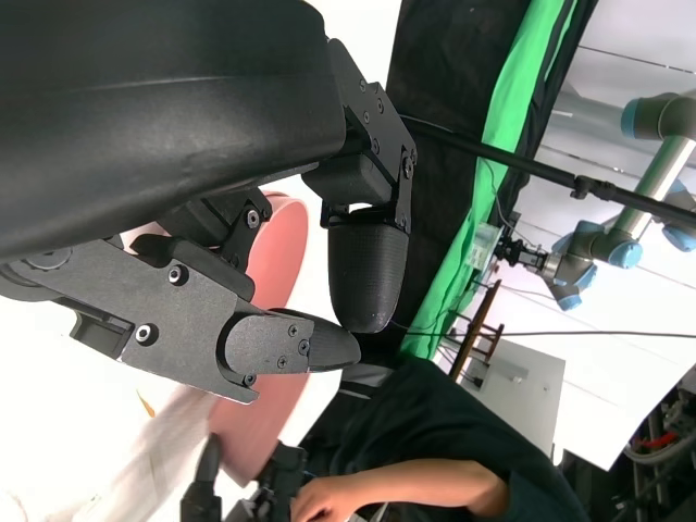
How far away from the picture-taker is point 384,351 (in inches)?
40.95

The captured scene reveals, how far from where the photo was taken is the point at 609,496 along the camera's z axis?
360.0cm

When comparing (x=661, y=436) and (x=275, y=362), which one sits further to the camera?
(x=661, y=436)

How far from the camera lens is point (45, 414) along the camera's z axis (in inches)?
10.05

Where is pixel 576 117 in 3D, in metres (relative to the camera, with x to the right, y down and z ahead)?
(0.747, -0.481, 1.434)

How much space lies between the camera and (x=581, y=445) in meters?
2.288

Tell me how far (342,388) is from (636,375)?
170.5cm

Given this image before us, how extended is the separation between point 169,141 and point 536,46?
0.809 meters

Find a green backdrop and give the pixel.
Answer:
[493,168]

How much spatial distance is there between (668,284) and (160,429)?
1.997m

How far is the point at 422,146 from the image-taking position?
823mm

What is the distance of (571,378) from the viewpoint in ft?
6.977

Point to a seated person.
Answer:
[424,479]

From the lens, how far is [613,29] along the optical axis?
153.2 centimetres

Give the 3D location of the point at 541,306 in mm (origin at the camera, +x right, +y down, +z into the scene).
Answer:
(877, 211, 2015)

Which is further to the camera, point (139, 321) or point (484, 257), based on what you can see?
point (484, 257)

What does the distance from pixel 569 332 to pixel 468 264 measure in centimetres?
122.4

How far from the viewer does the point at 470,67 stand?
72.0cm

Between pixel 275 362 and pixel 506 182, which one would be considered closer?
pixel 275 362
